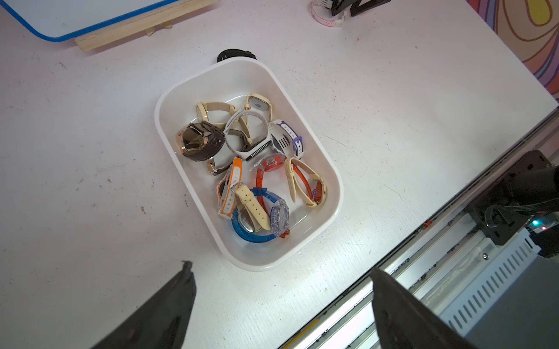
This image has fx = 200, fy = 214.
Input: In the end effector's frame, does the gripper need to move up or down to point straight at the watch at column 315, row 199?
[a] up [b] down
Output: [b]
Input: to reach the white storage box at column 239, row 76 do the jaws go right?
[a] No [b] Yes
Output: [a]
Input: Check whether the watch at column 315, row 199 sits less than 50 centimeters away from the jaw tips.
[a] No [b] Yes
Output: [b]
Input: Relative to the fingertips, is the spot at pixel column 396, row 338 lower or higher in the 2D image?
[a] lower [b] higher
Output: [a]
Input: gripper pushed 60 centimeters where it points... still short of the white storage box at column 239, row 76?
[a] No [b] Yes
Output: [a]
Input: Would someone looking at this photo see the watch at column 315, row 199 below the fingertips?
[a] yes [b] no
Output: [b]
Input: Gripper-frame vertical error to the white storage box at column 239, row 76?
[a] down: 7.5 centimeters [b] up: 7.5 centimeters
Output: [b]
